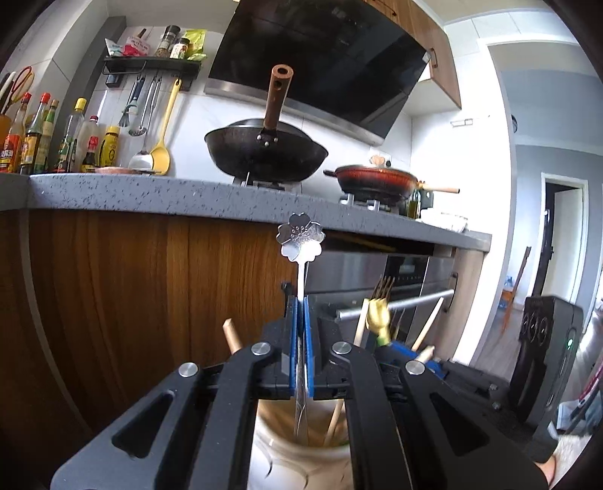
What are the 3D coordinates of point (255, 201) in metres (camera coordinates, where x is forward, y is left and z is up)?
(0.289, 0.055, 0.059)

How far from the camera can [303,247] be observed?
0.128 meters

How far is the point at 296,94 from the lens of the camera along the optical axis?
0.786 meters

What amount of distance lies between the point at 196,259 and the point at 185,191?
0.095m

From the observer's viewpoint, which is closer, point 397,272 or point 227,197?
point 227,197

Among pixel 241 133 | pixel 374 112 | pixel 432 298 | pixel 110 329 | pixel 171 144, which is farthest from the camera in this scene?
pixel 374 112

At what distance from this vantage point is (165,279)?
276mm

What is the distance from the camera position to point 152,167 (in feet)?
2.135

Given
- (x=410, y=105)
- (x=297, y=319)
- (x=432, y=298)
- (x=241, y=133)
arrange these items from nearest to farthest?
(x=297, y=319)
(x=241, y=133)
(x=432, y=298)
(x=410, y=105)

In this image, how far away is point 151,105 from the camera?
57.5 cm

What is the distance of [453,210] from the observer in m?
1.036

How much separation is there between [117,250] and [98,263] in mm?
36

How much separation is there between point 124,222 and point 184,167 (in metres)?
0.589

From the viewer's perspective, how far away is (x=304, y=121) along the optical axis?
2.995 feet

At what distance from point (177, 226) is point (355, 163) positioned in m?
1.000

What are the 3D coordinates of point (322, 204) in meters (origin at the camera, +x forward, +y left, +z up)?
(0.338, -0.035, 0.064)

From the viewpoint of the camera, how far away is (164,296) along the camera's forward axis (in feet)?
0.915

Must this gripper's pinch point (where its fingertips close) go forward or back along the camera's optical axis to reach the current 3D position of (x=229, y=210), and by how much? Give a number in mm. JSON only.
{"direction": "forward", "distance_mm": 145}

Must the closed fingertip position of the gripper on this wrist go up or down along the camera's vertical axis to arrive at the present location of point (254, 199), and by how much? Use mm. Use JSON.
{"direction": "up", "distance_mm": 95}

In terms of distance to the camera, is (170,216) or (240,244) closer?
(170,216)

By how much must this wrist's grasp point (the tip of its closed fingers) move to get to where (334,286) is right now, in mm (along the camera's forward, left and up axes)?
(286, -65, -36)

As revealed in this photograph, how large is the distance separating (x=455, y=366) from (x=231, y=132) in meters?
0.573

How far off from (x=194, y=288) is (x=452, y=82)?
4.963 ft

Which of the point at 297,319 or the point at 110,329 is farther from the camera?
the point at 110,329

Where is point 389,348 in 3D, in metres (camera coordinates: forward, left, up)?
(0.162, -0.072, -0.080)

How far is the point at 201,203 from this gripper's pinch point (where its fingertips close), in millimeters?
193

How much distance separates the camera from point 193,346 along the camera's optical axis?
12.19 inches
